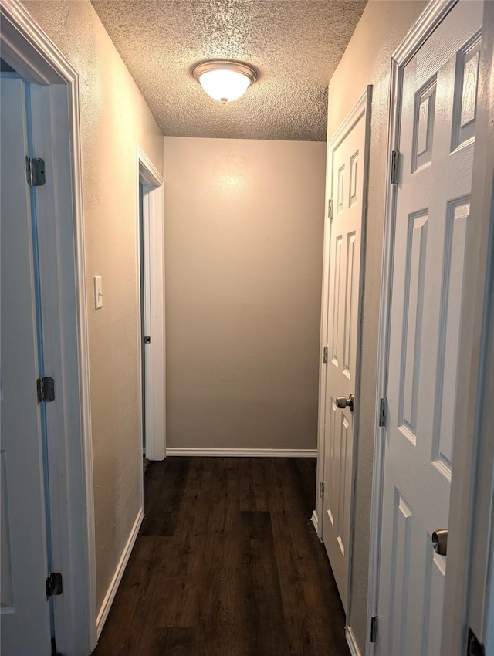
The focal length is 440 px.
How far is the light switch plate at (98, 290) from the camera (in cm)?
176.1
